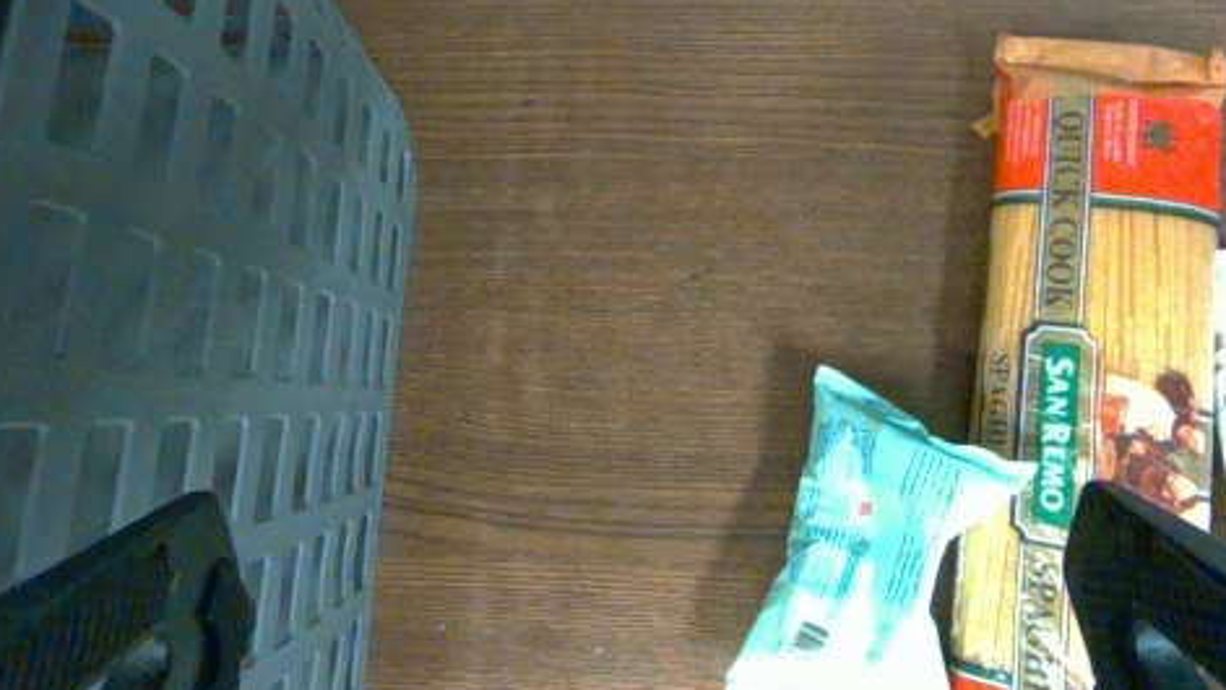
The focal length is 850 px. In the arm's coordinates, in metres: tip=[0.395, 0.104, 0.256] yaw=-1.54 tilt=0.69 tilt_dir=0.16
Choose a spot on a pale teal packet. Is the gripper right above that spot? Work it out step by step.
Pale teal packet: pixel (899, 485)
Going straight down, the gripper lands at: (718, 464)
Offset right in the picture ≈ 0.068 m
Offset up in the picture ≈ -0.006 m
Picture right, in the arm's axes = (cos(yaw), sin(yaw)) = (cos(-1.54), sin(-1.54)) = (0.031, -1.000)
Picture up, in the arm's axes = (-sin(yaw), cos(yaw)) = (1.000, 0.031)
Move = offset right × picture right + offset up × picture up = 0.068 × (0.031, -1.000) + (-0.006) × (1.000, 0.031) = (-0.004, -0.068) m
New position = tip + move = (0.395, 0.104) + (-0.004, -0.068) = (0.391, 0.036) m
Length of the move = √((-0.004)² + (-0.068)²) = 0.068 m
Lined up (within 0.02 m)? 0.068 ≥ 0.02, so no
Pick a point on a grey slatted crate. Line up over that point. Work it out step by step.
Grey slatted crate: pixel (170, 303)
Going straight down, the gripper lands at: (718, 464)
Offset right in the picture ≈ -0.111 m
Offset up in the picture ≈ 0.037 m
Picture right, in the arm's axes = (cos(yaw), sin(yaw)) = (cos(-1.54), sin(-1.54)) = (0.031, -1.000)
Picture up, in the arm's axes = (-sin(yaw), cos(yaw)) = (1.000, 0.031)
Move = offset right × picture right + offset up × picture up = -0.111 × (0.031, -1.000) + 0.037 × (1.000, 0.031) = (0.034, 0.112) m
New position = tip + move = (0.395, 0.104) + (0.034, 0.112) = (0.429, 0.216) m
Length of the move = √(0.034² + 0.112²) = 0.117 m
Lined up already (within 0.02 m)? 0.117 ≥ 0.02, so no
